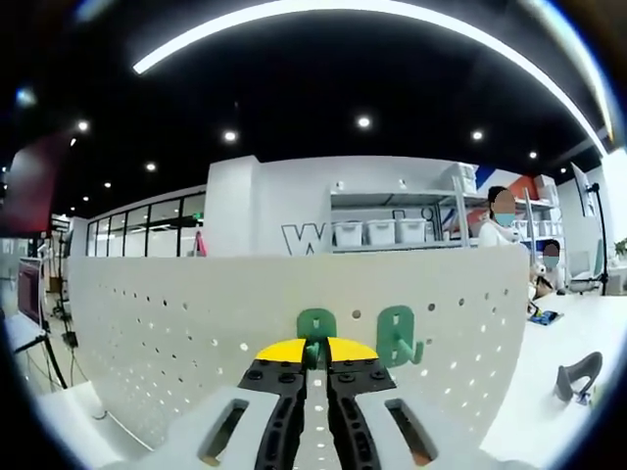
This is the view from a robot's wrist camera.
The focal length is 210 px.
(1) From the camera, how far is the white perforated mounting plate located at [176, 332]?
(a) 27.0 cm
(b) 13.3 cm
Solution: (b) 13.3 cm
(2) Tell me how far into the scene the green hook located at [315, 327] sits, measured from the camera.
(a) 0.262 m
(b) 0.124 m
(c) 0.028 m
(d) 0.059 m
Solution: (b) 0.124 m
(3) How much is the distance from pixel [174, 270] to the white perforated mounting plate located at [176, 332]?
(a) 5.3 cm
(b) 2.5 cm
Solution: (a) 5.3 cm
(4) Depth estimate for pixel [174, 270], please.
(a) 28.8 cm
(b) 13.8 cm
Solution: (b) 13.8 cm
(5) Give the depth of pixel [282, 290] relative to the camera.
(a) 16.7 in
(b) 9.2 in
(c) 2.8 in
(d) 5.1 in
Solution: (d) 5.1 in
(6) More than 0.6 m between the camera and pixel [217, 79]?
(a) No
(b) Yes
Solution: (b) Yes
